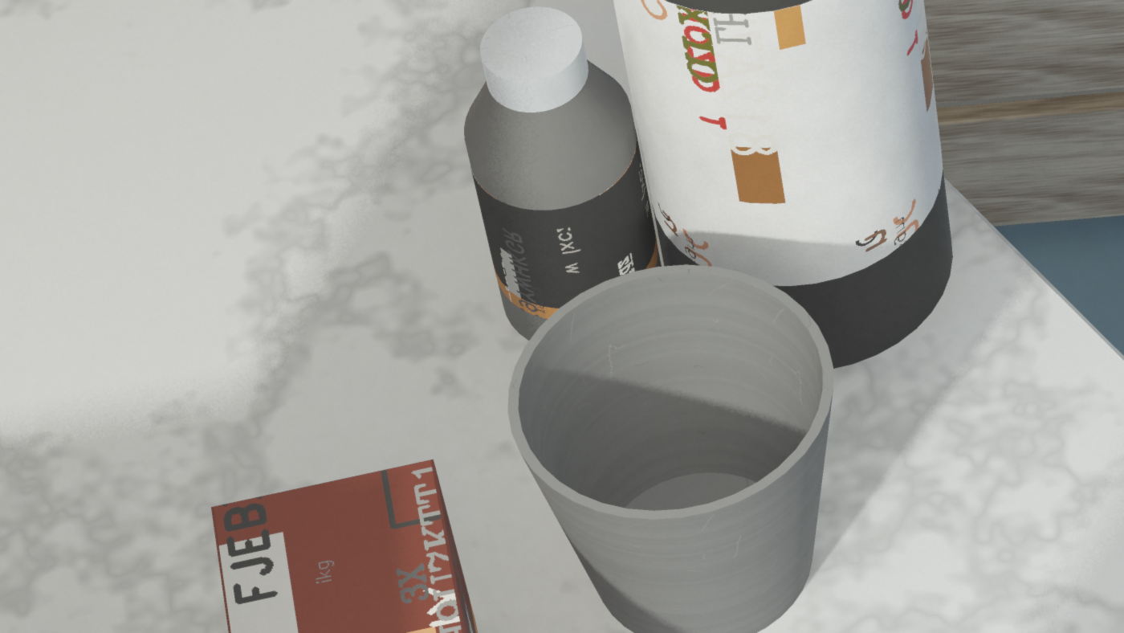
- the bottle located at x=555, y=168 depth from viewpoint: 1.34 m
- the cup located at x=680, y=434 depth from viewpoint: 1.35 m
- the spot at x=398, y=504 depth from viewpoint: 1.27 m
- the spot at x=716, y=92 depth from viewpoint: 1.30 m
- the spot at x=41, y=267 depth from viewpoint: 1.46 m
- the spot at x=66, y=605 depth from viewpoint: 1.37 m
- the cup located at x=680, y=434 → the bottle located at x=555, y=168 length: 0.09 m
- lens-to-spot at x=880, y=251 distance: 1.35 m
